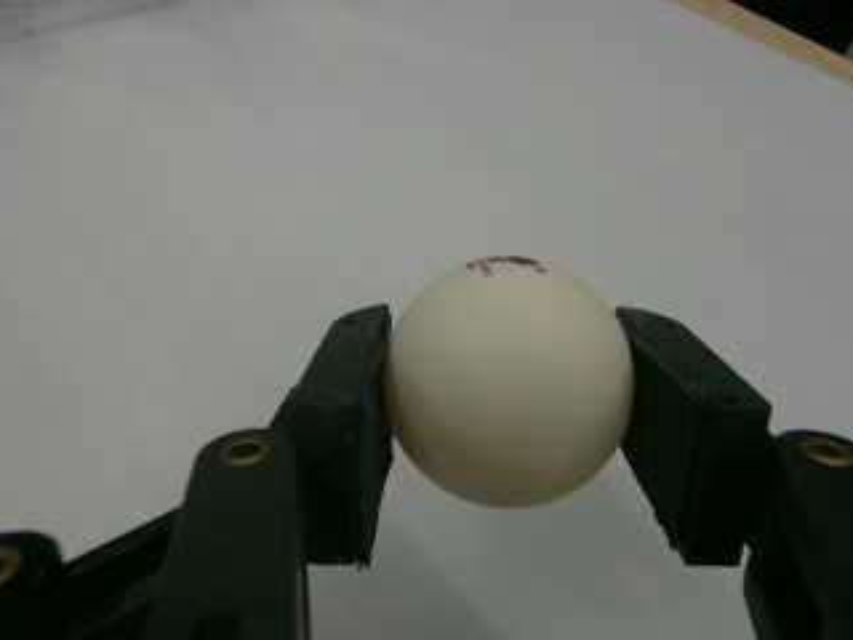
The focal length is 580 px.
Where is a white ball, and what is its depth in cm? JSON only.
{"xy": [507, 366], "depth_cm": 7.6}
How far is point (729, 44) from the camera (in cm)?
33.8
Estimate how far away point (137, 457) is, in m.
0.151
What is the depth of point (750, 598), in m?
0.070
